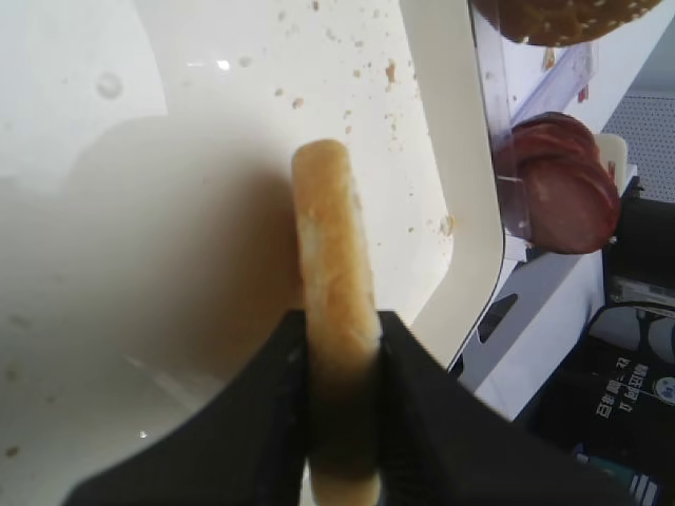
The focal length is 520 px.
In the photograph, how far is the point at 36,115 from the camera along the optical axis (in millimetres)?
111

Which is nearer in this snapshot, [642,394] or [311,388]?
[311,388]

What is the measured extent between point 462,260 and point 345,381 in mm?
187

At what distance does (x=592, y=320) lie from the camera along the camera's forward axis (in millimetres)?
456

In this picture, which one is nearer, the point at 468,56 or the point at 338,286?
the point at 338,286

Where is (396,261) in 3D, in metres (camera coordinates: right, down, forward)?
(0.026, 0.015, 0.232)

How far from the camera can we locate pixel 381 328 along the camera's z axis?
10.4cm

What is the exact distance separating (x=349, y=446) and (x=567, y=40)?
0.178 meters

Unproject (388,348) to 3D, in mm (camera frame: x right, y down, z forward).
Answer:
(9, 22, 97)

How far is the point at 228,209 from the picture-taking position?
15.4cm

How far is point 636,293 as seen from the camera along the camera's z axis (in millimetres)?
432

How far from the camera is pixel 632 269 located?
0.421m

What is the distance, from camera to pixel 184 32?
132 millimetres

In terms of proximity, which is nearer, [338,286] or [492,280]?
[338,286]

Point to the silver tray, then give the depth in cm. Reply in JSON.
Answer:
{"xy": [159, 158], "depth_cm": 13.4}

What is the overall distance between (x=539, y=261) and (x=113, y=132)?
1.213 feet

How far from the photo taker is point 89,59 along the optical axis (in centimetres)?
11.6

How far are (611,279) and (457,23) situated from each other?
0.331 m
